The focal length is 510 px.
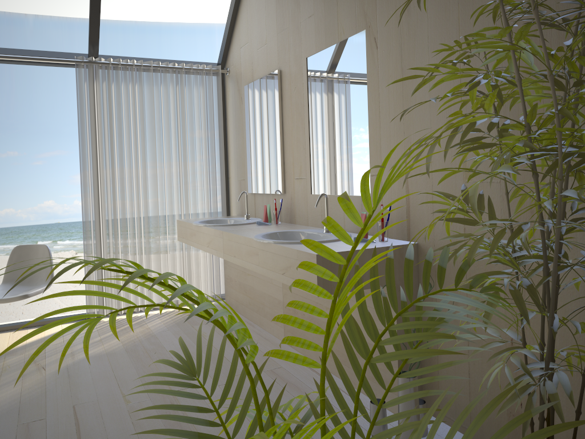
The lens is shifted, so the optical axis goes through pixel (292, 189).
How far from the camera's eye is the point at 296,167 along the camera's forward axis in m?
3.38

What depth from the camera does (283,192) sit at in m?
3.55

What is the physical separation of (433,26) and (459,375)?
4.85 ft

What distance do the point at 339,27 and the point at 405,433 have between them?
2.06 m

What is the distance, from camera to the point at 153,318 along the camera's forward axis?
4078mm

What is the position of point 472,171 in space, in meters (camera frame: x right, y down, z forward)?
(0.39, -0.04, 1.11)

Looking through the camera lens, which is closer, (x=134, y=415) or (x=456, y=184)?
(x=456, y=184)

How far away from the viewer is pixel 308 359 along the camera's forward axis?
2.35ft

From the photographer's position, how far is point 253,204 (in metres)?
4.11

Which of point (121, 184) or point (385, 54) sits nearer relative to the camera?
point (385, 54)

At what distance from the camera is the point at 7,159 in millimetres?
12815

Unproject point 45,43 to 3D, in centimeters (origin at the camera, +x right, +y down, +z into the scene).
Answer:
(-644, -379, 1317)

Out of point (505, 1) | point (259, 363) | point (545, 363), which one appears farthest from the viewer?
point (259, 363)

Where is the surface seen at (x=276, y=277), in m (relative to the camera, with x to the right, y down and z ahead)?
(-0.08, 0.43, 2.45)

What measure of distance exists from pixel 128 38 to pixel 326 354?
14.5 meters

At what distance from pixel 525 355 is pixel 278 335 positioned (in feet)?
8.01

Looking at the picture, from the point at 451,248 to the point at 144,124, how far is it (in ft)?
9.51

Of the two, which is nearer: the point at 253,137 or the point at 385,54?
the point at 385,54

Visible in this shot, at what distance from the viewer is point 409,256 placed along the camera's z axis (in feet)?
3.06

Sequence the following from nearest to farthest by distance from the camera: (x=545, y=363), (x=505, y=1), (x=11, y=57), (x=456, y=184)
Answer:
(x=545, y=363) < (x=505, y=1) < (x=456, y=184) < (x=11, y=57)

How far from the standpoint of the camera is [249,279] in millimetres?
3884

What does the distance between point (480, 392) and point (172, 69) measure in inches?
134

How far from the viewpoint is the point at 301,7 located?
3.23 m
